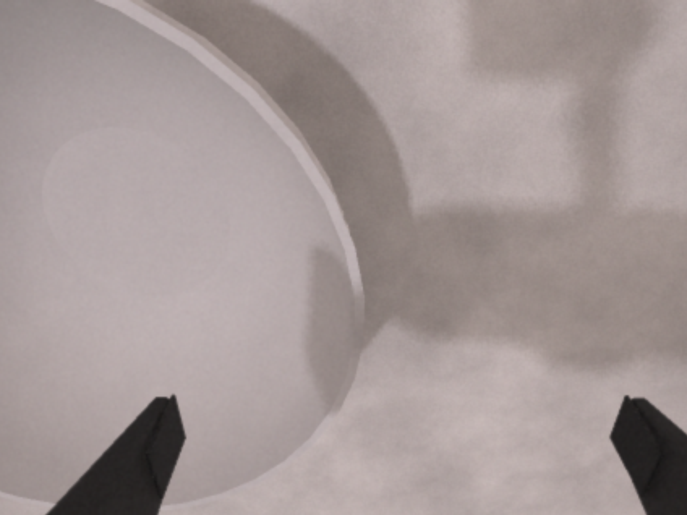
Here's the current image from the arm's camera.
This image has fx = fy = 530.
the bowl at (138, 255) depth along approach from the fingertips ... 0.124 m
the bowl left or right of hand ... left
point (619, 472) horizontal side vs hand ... right
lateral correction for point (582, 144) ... right
